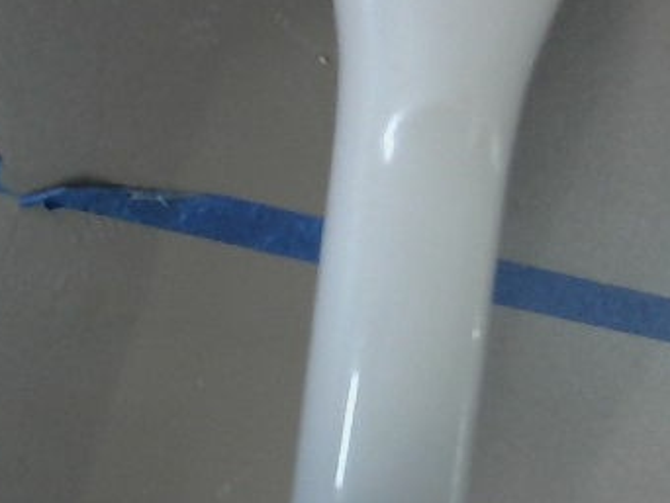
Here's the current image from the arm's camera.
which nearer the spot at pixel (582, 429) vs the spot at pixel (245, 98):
the spot at pixel (245, 98)
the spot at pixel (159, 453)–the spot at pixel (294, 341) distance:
4.0 centimeters
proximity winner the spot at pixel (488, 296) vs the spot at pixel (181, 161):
the spot at pixel (488, 296)
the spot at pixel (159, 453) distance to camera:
19.8 centimeters
